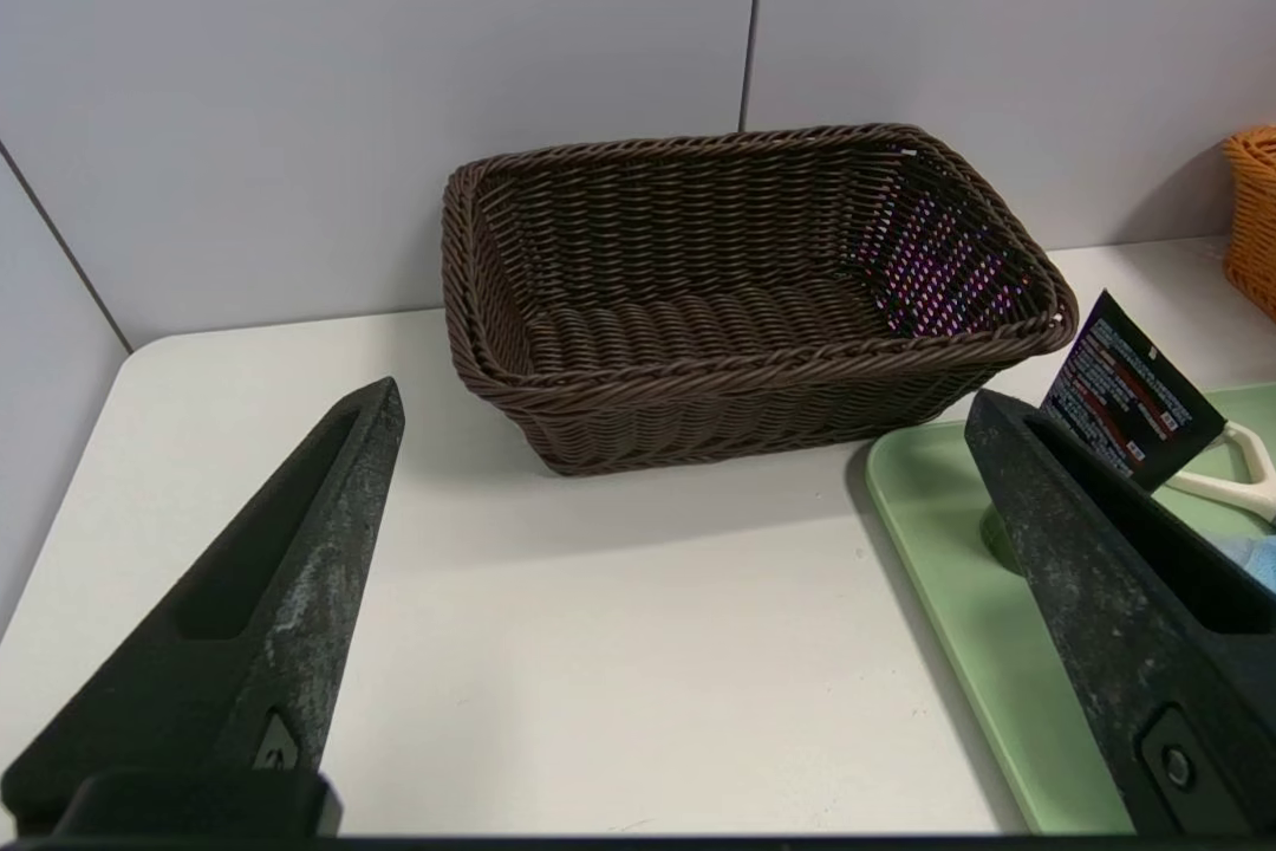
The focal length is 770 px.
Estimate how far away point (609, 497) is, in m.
0.405
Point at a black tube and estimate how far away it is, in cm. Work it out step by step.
Location: (1127, 396)
Opposite edges: (1072, 347), (1183, 468)
Size in the image = √((1183 − 1072)² + (468 − 347)²) = 164 px
Real size ≈ 6.6 cm
Distance from the camera = focal length × real size / size in the image = 770 × 6.6 / 164 = 31.0 cm
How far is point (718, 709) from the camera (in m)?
0.325
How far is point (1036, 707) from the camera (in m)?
0.321
